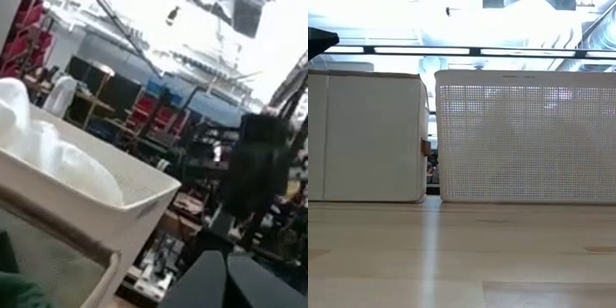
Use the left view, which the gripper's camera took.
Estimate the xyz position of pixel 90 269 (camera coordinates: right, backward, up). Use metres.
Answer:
(-0.034, -0.256, -0.063)

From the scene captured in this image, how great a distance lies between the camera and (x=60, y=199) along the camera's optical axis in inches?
10.24

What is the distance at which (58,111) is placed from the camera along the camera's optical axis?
71.9 centimetres

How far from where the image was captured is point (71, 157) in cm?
42.7

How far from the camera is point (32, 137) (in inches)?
16.36

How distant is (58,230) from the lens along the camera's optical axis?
259 mm

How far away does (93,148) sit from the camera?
629mm

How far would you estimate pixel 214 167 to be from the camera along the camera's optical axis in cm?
58.5

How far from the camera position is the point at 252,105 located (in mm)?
5666

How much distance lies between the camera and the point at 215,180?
1.929 ft

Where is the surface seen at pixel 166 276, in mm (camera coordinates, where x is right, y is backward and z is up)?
(25, -884, -235)

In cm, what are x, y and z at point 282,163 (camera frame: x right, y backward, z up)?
(15.3, -55.2, -1.2)
